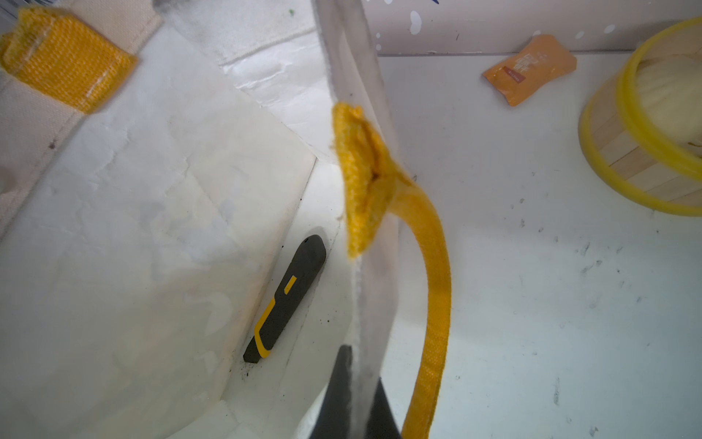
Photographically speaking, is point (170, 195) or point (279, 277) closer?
point (170, 195)

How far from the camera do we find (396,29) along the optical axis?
1.277 feet

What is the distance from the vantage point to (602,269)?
244mm

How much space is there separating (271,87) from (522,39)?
0.397 m

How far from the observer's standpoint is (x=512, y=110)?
311mm

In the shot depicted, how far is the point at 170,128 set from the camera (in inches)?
6.79

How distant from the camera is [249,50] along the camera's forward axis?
119 millimetres

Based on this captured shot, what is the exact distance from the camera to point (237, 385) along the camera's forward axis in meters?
0.282

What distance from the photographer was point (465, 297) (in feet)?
0.859

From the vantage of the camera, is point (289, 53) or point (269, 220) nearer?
point (289, 53)

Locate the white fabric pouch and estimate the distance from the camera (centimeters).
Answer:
(152, 190), 17.9 centimeters

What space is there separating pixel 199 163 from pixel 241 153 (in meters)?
0.039

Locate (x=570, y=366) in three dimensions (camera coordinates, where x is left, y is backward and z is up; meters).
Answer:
(-0.203, -0.228, -0.129)

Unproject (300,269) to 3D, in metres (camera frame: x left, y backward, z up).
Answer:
(0.060, -0.292, -0.058)

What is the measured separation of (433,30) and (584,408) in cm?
45.9

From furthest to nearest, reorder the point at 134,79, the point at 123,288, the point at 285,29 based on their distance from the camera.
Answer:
the point at 123,288 > the point at 134,79 > the point at 285,29

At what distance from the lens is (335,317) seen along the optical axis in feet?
0.923

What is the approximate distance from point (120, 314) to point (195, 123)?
14.6 cm
